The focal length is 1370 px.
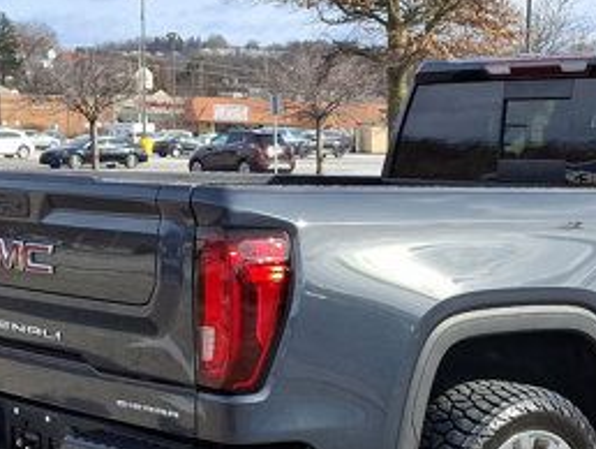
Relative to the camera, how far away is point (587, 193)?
419 centimetres

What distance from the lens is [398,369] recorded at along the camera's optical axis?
3.68m

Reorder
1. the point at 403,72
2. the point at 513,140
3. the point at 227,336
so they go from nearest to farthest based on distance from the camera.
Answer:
1. the point at 227,336
2. the point at 513,140
3. the point at 403,72

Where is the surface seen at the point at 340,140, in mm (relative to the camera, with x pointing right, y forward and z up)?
(2403, 76700, 4673)

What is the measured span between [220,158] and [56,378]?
49673mm

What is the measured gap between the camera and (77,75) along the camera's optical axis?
5466 centimetres

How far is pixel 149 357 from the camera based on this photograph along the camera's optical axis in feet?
11.9

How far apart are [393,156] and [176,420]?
271 centimetres

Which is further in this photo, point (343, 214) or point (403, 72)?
point (403, 72)

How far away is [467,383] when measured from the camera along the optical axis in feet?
13.4

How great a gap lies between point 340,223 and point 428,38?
22.9m

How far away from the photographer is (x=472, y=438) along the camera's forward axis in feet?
12.5

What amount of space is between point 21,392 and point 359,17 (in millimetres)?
23037

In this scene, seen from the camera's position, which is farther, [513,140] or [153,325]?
[513,140]

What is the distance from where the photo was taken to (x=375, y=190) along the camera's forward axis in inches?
146

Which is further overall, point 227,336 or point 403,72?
point 403,72

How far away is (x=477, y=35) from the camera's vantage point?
26.8m

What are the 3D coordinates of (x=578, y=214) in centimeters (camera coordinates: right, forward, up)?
(85, 412, 3)

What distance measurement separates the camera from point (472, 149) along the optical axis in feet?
18.4

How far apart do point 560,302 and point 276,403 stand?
40.3 inches

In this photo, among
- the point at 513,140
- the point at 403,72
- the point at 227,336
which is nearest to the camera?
the point at 227,336

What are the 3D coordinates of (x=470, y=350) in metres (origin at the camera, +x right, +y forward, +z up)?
(0.52, 4.12, -0.38)

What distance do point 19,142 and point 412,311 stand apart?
69442 mm
